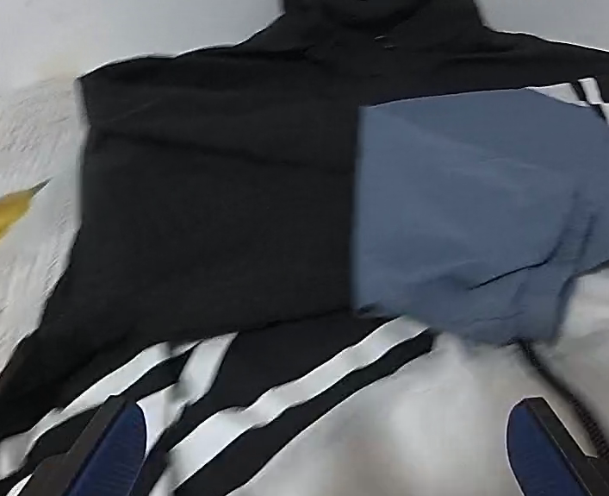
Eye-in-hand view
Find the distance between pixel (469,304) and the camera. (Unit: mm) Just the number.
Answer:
261
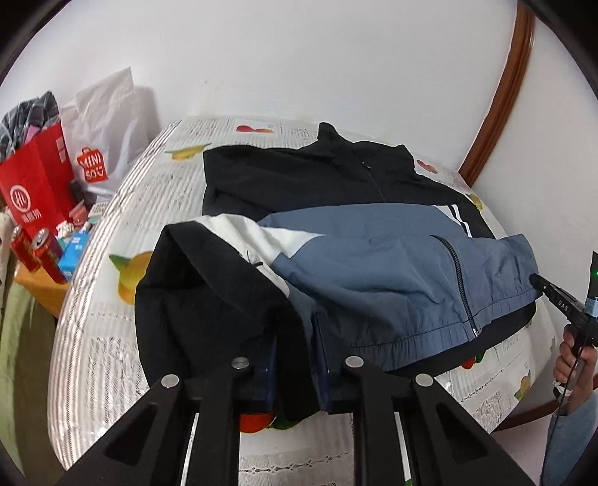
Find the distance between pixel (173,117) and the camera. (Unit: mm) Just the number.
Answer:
439
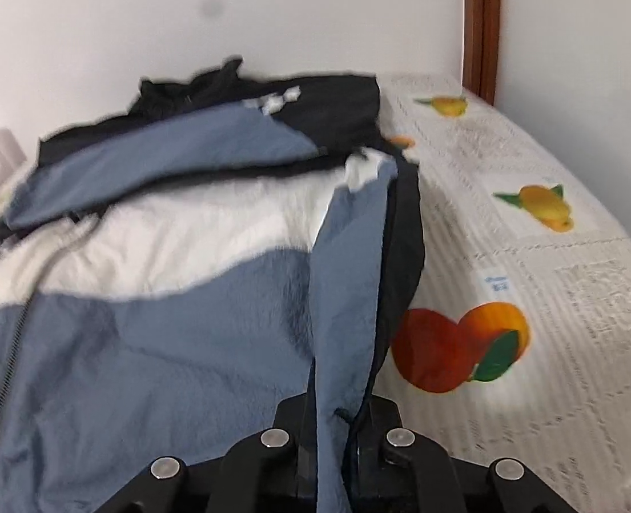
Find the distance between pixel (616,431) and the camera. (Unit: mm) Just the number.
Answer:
122
